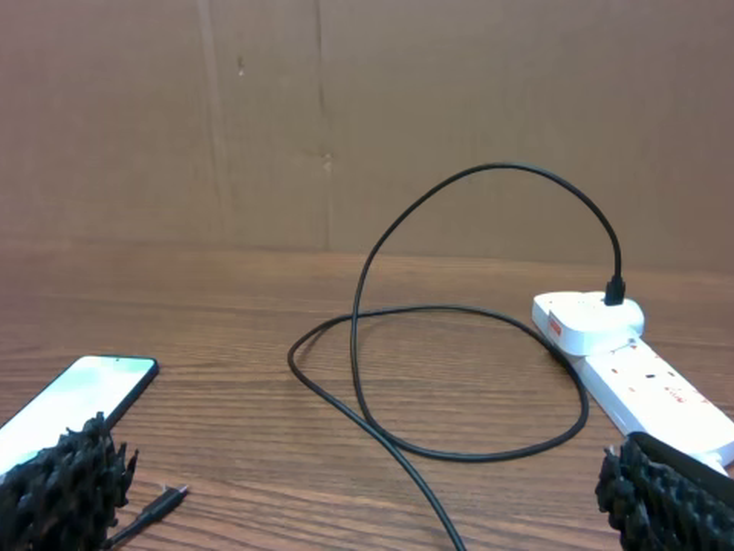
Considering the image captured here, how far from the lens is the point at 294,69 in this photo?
22.37 inches

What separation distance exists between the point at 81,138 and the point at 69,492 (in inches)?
27.56

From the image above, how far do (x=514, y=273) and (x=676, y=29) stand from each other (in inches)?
11.46

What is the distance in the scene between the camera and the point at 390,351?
17.42 inches

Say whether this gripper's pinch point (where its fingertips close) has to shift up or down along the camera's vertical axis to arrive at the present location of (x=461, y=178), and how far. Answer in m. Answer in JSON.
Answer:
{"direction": "up", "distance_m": 0.138}

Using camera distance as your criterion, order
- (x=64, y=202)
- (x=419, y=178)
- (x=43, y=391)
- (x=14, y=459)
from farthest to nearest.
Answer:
1. (x=64, y=202)
2. (x=419, y=178)
3. (x=43, y=391)
4. (x=14, y=459)

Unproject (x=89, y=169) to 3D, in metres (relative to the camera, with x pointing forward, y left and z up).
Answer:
(0.674, 0.374, 0.143)

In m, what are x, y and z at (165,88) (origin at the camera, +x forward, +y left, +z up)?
(0.607, 0.245, 0.229)

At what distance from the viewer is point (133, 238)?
705 millimetres

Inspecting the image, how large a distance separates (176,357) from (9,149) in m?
0.47

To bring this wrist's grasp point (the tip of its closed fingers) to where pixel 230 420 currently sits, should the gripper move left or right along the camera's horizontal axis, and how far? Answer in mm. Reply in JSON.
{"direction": "left", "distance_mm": 103}

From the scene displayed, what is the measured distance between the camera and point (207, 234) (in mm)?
679

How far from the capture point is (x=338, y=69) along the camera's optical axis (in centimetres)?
55.9

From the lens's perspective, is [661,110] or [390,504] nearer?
[390,504]

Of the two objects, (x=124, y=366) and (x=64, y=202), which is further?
(x=64, y=202)

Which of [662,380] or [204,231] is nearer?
[662,380]

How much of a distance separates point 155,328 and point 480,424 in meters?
0.32

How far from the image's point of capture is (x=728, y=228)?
546 mm

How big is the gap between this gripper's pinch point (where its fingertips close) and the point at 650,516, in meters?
0.05

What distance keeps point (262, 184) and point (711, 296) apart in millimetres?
527

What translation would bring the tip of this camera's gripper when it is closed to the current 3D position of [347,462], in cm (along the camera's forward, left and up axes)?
(23.2, 1.4, -8.9)

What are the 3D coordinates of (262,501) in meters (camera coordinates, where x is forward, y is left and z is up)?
(0.303, 0.064, -0.137)

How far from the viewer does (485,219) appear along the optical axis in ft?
1.96

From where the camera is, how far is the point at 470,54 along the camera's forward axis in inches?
20.68

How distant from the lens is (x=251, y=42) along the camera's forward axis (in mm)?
565

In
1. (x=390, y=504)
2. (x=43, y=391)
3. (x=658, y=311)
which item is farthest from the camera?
(x=658, y=311)

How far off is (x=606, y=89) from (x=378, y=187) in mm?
270
